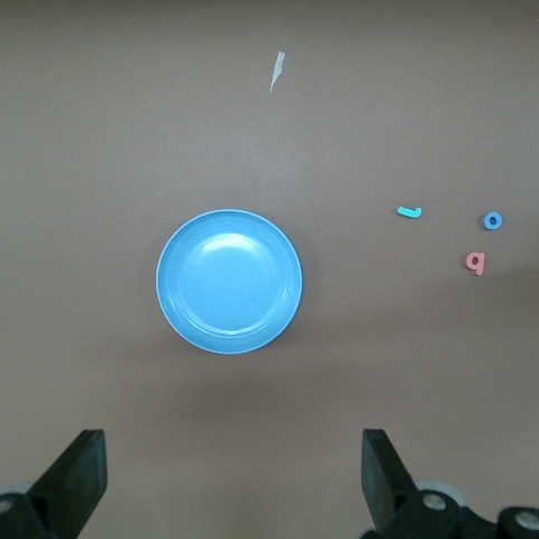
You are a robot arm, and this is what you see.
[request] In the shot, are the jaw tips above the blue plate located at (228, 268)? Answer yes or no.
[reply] No.
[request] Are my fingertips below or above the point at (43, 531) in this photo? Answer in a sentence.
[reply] The fingertips appear above the point at (43, 531) in the photo.
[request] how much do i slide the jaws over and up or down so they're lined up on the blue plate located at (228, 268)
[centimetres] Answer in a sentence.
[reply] The move is 3.8 cm left and 3.1 cm up.
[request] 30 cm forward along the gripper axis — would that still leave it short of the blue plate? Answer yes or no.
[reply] yes
